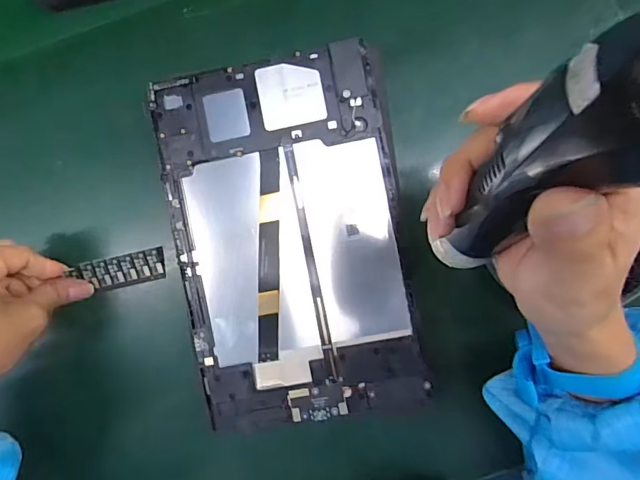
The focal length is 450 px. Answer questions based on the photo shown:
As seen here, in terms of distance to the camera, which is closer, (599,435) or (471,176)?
(471,176)

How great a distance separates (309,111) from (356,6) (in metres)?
0.09

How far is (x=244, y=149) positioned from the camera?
0.30 m

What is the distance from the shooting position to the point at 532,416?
0.27 metres

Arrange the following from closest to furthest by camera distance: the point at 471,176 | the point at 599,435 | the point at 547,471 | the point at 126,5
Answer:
the point at 471,176
the point at 599,435
the point at 547,471
the point at 126,5

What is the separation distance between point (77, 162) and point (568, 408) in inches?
14.38

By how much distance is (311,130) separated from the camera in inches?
11.79

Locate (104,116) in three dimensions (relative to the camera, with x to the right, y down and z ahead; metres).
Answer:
(-0.165, -0.095, 0.334)

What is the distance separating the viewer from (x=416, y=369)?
0.30 m

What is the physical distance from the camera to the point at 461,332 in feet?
1.09

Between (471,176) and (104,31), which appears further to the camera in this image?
(104,31)

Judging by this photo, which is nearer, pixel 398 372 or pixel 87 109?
pixel 398 372

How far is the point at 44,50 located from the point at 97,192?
117mm

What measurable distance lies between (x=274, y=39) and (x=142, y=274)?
0.20 meters

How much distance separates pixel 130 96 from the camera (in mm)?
329

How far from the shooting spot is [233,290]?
11.97 inches

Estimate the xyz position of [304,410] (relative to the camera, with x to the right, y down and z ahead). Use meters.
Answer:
(-0.011, 0.114, 0.300)

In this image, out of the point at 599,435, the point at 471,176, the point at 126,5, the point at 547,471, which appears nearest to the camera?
the point at 471,176

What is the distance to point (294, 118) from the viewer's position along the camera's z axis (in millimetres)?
299

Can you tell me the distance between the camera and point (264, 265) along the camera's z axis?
299mm

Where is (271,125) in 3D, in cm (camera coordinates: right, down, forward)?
(-3.3, -7.7, 29.9)

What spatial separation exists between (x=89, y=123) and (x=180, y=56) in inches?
3.49

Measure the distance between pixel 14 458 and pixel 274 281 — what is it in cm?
19.2
